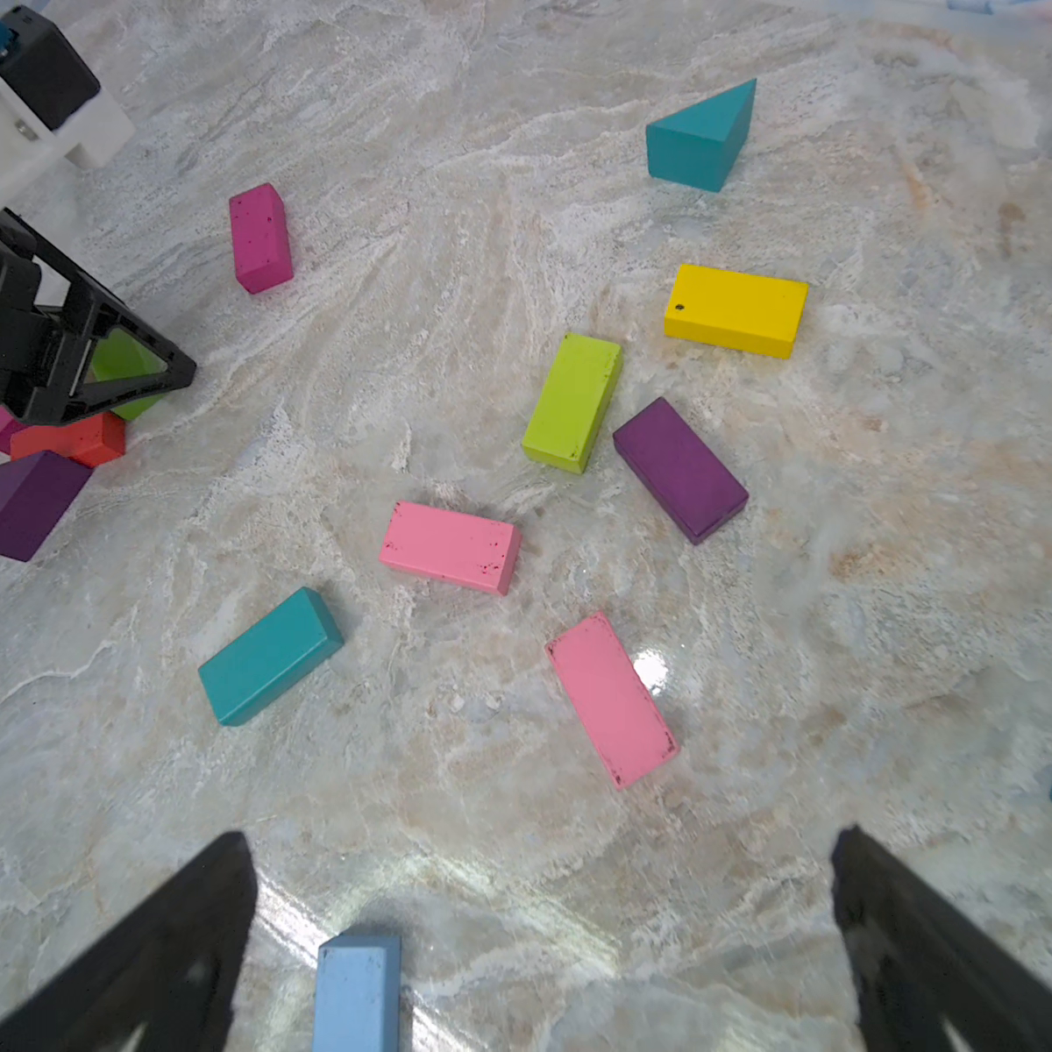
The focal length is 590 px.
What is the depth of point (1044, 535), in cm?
23.9
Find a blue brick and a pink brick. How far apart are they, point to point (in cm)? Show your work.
Blue brick: at (358, 984), depth ≈ 22.1 cm
Pink brick: at (632, 739), depth ≈ 23.0 cm
Difference across the image ≈ 13.2 cm
Depth difference = 23.0 - 22.1 = 0.9 cm
Total distance = sqrt(difference across the image^2 + depth difference^2) = sqrt(13.2^2 + 0.9^2) = 13.2 cm
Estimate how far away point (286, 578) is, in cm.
29.5
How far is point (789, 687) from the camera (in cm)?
23.9
